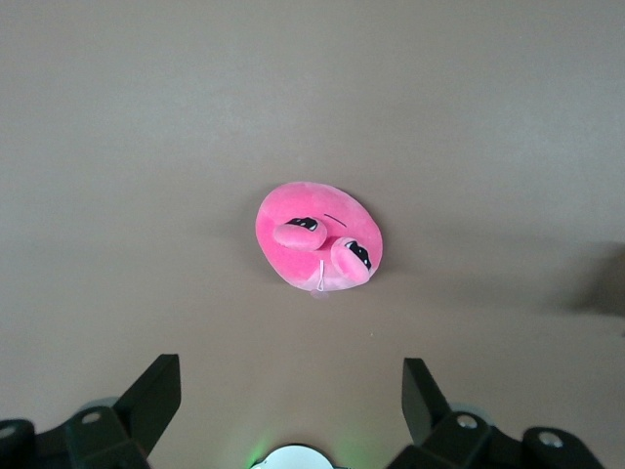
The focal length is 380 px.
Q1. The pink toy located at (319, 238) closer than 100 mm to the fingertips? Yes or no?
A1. No

